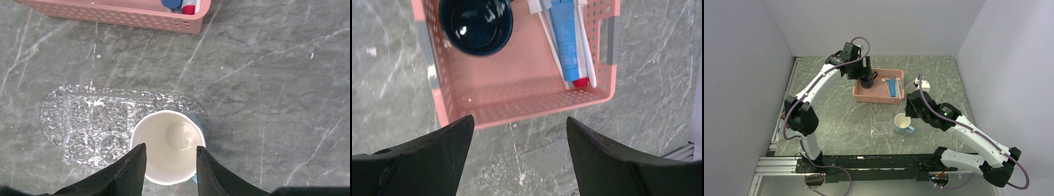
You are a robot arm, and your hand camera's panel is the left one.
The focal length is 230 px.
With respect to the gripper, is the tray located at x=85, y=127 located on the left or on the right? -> The tray located at x=85, y=127? left.
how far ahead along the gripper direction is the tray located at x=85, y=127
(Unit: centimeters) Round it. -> Looks like 15 cm.
